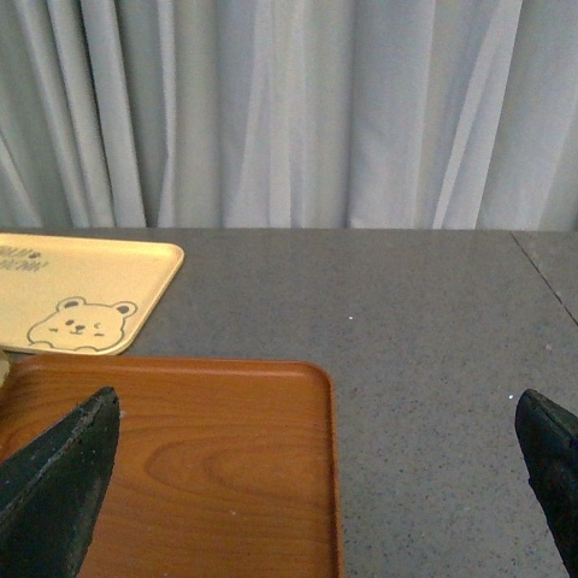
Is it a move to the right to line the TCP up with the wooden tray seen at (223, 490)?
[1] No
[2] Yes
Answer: [1]
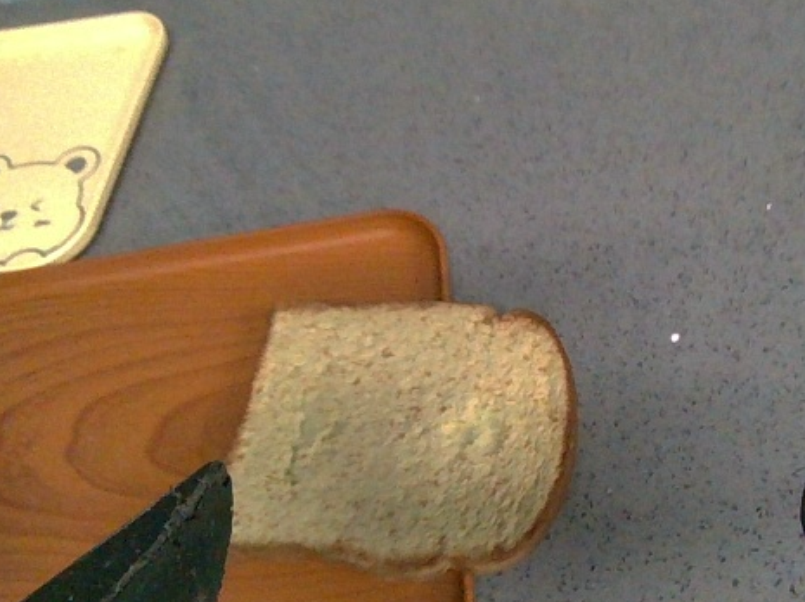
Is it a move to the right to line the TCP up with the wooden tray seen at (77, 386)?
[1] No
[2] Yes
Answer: [1]
